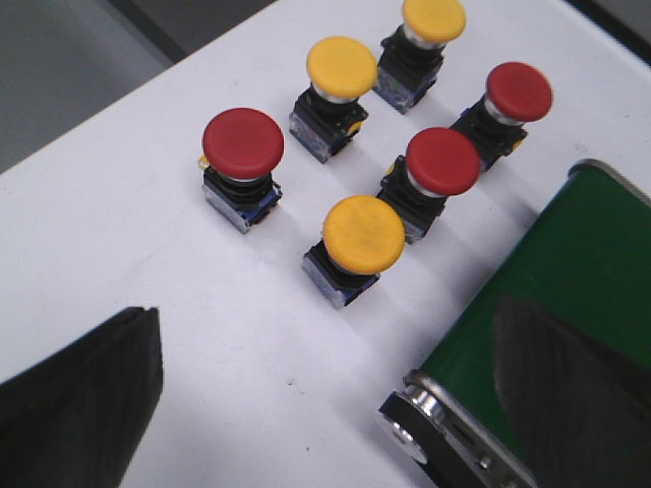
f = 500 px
If a horizontal line sweeps down the photo from its top edge, which would it touch first, the yellow button near (362, 228) or the red button near (242, 137)?
=> the red button
Cutting away the image from the top down, is the red button near (242, 137) gone before the yellow button near (362, 228)?
=> yes
A point further along the ray from the red button near (242, 137) past the yellow button near (362, 228) lies on which side of the yellow button near (362, 228), left or right?
=> right
Starting at the red button near (242, 137) in the picture, which horizontal direction leads toward the yellow button near (362, 228), left or right?
=> right
